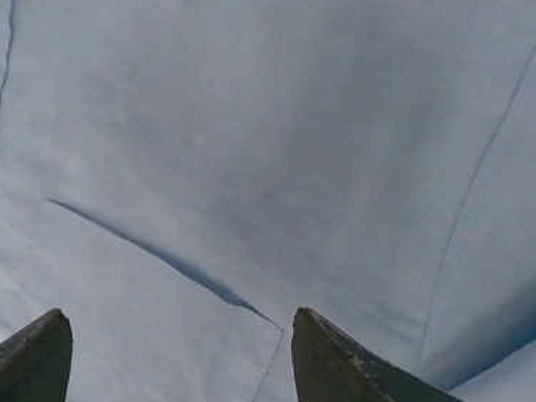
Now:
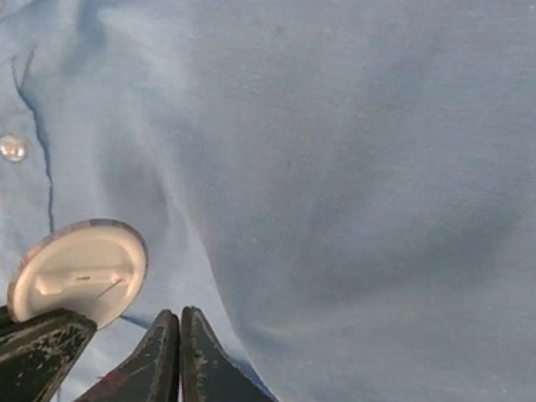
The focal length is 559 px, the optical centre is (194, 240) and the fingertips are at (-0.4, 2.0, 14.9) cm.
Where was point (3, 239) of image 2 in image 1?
out of view
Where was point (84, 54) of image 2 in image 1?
out of view
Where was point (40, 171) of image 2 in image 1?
[0, 53]
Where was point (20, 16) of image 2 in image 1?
out of view
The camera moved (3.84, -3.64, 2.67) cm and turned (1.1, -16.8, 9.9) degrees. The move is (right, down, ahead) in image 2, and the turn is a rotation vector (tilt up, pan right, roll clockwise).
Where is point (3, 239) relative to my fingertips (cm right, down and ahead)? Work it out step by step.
In image 1: out of view, so can't triangulate
Depth by eye ≈ 24.5 cm
Right of the camera = (x - centre x) · depth / focal length = (3 - 194) · 24.5 / 559 = -8.4 cm
Down from the camera = (y - centre y) · depth / focal length = (239 - 240) · 24.5 / 559 = 0.0 cm
From the fingertips = (right, down, depth) - fingertips = (-8.4, 0.0, 24.5) - (-0.4, 2.0, 14.9) = (-8.0, -2.0, 9.6) cm
Would the fingertips close on that exact spot? no
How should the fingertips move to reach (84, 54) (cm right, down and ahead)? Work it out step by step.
In image 1: out of view, so can't triangulate
Depth by eye ≈ 17.8 cm
Right of the camera = (x - centre x) · depth / focal length = (84 - 194) · 17.8 / 559 = -3.5 cm
Down from the camera = (y - centre y) · depth / focal length = (54 - 240) · 17.8 / 559 = -5.9 cm
From the fingertips = (right, down, depth) - fingertips = (-3.5, -5.9, 17.8) - (-0.4, 2.0, 14.9) = (-3.1, -7.9, 2.9) cm
Would the fingertips close on that exact spot? no
